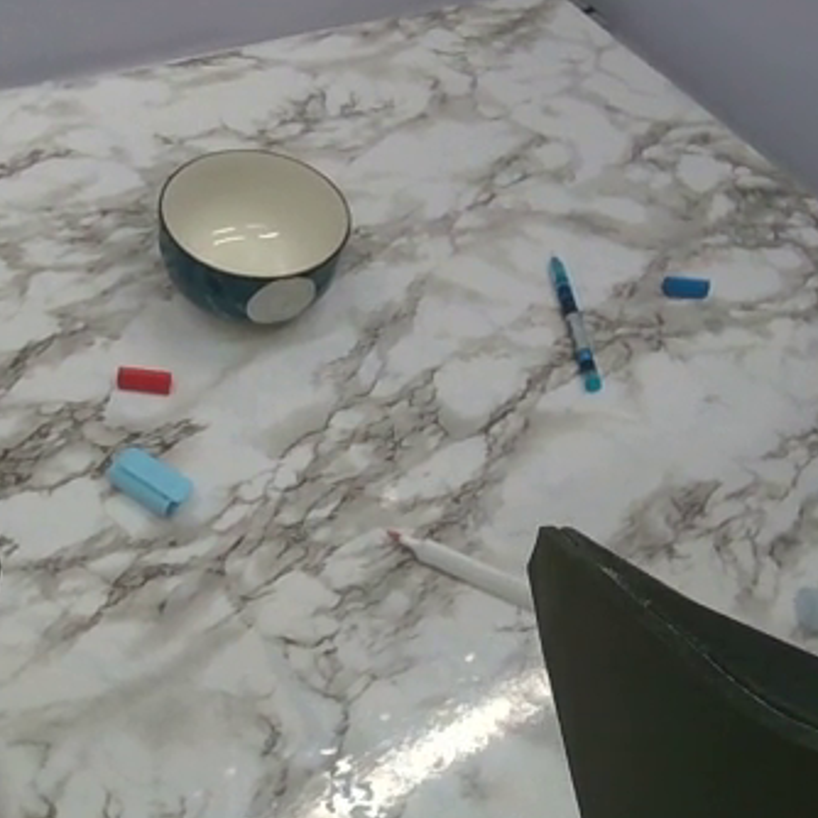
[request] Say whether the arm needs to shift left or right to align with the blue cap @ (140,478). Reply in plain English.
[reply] Confirmed: left.
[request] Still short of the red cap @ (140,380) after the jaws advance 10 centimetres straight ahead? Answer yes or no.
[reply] yes
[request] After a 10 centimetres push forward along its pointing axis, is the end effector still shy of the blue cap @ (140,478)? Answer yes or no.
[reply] yes
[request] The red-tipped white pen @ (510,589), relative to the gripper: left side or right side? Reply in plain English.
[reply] The red-tipped white pen @ (510,589)? right.
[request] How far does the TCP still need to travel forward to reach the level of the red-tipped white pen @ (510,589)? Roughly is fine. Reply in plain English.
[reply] I'd say 18 centimetres.
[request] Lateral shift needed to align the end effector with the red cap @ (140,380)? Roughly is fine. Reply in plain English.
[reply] Looks like 9 centimetres to the left.
